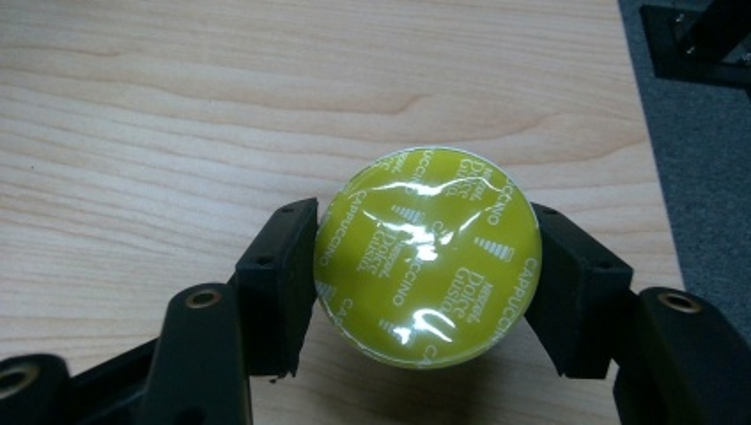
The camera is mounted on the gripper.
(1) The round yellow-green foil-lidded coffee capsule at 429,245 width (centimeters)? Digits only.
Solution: 5.0
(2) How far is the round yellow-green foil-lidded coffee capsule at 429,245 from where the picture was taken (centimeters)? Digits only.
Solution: 8.4
